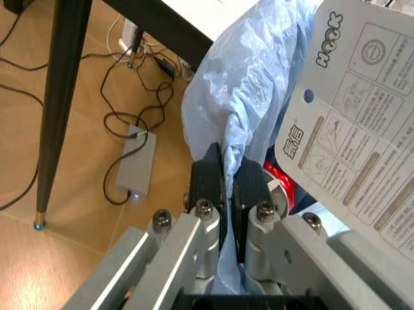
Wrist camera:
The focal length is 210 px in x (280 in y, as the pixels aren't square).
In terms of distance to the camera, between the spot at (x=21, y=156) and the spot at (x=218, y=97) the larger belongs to the spot at (x=21, y=156).
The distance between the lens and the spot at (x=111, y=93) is 109 centimeters.
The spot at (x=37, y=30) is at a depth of 104 centimeters.
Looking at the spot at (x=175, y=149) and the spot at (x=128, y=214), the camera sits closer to the spot at (x=128, y=214).
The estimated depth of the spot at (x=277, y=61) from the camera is 12 centimeters.
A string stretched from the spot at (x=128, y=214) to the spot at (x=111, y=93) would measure 50 centimeters.
